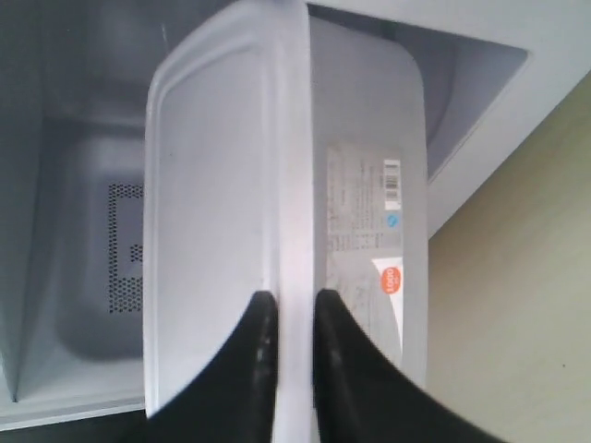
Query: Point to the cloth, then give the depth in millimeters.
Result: not in view
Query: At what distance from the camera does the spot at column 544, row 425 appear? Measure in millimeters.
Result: approx. 200 mm
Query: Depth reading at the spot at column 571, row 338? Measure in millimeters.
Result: approx. 190 mm
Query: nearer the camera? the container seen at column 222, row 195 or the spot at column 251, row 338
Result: the spot at column 251, row 338
